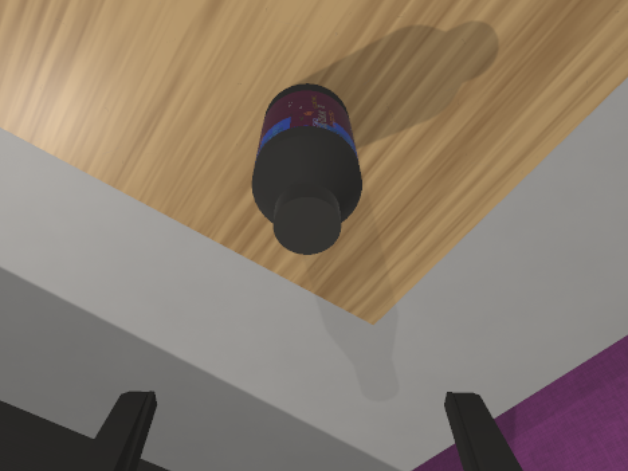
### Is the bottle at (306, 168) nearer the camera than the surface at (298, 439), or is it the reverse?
the bottle at (306, 168)

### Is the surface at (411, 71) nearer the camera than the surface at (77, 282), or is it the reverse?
the surface at (411, 71)

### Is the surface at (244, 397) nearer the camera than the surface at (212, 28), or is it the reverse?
the surface at (212, 28)

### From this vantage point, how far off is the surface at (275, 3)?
27.9 centimetres

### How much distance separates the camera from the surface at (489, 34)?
29.0 centimetres

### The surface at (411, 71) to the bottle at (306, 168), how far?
12.1 centimetres

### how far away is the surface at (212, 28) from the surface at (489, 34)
16.2 centimetres

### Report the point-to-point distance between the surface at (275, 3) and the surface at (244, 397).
34.2 centimetres

